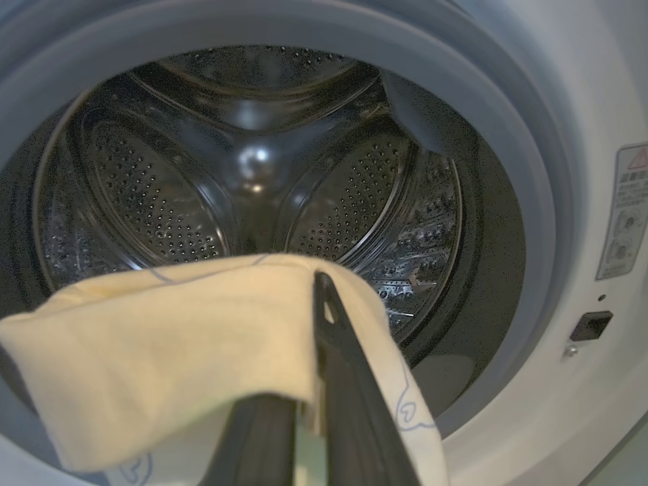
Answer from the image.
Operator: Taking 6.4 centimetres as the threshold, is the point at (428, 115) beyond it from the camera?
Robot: yep
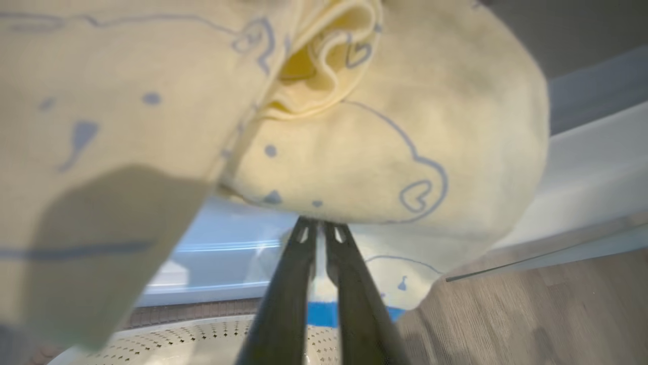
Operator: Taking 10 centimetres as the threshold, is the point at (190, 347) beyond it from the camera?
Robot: yep
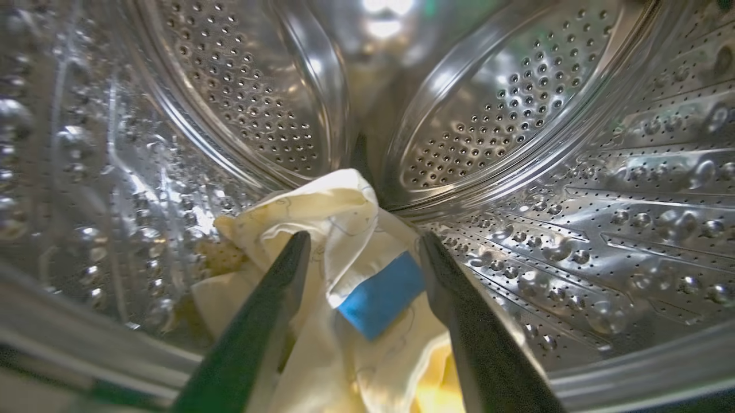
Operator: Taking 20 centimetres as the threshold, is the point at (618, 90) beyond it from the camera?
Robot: yep
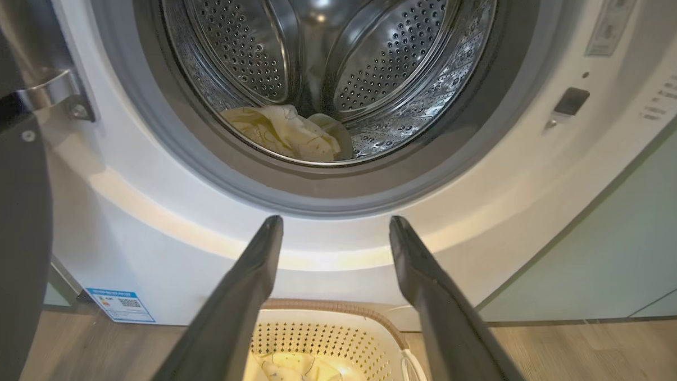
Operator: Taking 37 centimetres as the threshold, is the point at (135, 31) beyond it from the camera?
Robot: nope
